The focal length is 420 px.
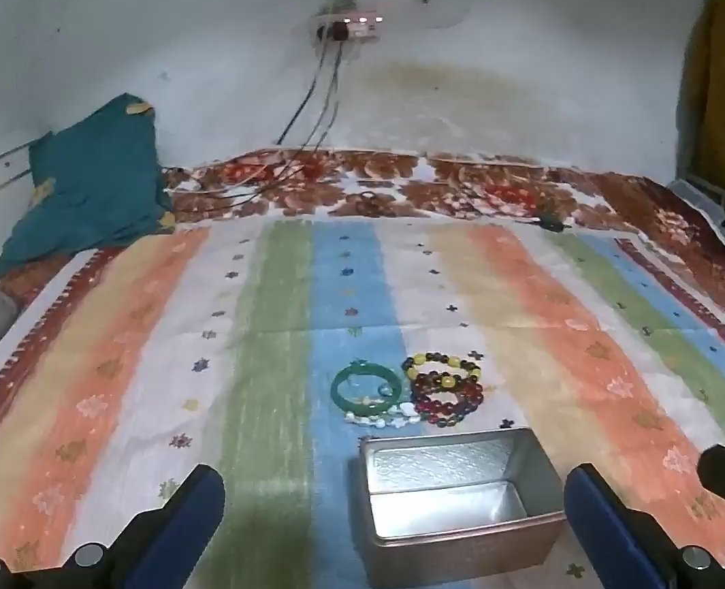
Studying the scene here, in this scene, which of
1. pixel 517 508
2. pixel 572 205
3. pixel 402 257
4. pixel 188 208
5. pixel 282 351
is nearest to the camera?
pixel 517 508

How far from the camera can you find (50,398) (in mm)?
398

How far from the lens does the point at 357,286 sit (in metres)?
0.638

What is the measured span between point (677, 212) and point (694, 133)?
0.353 meters

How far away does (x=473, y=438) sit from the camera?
304 mm

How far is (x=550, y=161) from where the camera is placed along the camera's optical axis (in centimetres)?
116.3

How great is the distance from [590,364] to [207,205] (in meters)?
0.857

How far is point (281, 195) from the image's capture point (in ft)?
3.218

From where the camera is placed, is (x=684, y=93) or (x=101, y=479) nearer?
(x=101, y=479)

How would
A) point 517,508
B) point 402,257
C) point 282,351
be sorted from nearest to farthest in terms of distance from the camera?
point 517,508, point 282,351, point 402,257

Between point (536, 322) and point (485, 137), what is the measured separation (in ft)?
2.506

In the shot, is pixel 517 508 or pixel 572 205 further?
pixel 572 205

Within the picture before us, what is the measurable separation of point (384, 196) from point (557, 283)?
1.546 feet

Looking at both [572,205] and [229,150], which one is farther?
[229,150]

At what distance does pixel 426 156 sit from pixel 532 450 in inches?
38.12

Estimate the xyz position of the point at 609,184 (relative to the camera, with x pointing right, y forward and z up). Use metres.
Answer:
(0.739, 1.091, 0.361)

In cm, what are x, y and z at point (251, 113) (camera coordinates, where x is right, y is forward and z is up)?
(-31.1, 106.3, 50.9)

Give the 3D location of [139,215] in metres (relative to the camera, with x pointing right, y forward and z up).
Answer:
(-0.500, 0.840, 0.191)

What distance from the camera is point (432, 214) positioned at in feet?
3.051

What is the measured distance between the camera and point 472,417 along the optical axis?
40.4 cm

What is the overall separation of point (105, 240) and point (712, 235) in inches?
63.04

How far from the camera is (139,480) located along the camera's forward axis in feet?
1.031

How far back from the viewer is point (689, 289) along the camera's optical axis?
72.8 cm
